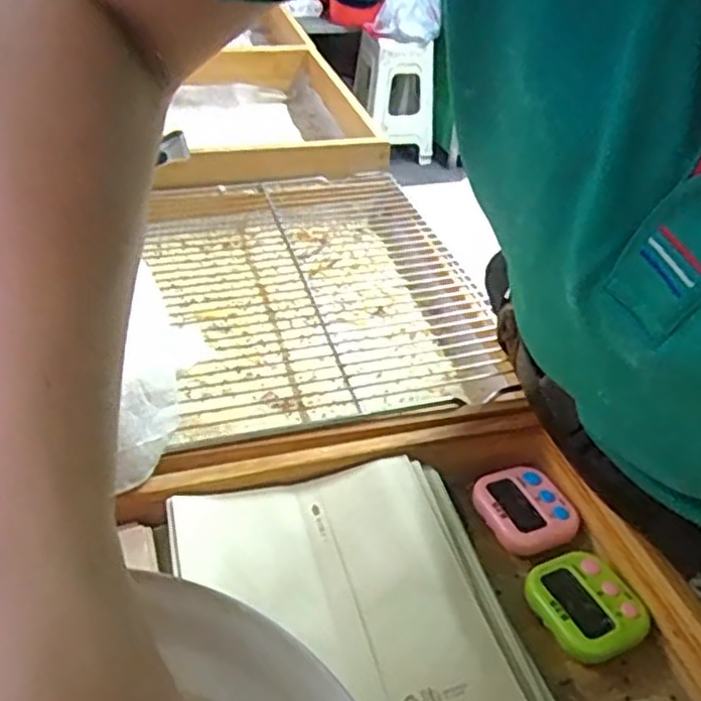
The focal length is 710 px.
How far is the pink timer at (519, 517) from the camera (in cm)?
48.1
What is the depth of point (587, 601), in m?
0.415
